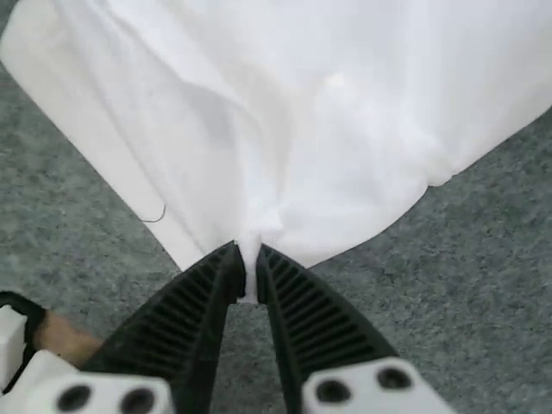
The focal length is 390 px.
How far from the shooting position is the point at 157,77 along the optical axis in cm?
12.9

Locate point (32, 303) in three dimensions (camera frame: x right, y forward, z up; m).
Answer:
(-0.102, 0.159, -0.039)

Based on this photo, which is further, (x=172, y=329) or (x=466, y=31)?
(x=466, y=31)

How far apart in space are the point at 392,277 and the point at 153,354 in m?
0.109

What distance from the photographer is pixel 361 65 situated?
134 mm

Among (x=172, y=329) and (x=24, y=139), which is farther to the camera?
(x=24, y=139)

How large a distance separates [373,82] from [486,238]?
8.1cm

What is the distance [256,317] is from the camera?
0.168 meters

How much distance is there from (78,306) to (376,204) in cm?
12.8

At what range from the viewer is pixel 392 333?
176 mm

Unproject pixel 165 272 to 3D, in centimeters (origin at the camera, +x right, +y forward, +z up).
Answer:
(-4.8, 15.8, -2.7)

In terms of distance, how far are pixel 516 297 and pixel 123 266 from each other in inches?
6.60

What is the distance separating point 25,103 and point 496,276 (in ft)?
0.633

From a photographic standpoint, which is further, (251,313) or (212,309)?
(251,313)

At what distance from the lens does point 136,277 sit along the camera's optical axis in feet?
0.517

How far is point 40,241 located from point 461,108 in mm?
163

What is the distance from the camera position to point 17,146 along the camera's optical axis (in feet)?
0.446

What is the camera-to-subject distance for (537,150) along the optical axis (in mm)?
147

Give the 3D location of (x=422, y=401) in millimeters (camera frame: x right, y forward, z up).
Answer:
(25, 71, -35)

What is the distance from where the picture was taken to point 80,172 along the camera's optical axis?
14.1 centimetres

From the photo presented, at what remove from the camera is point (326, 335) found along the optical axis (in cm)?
9.1
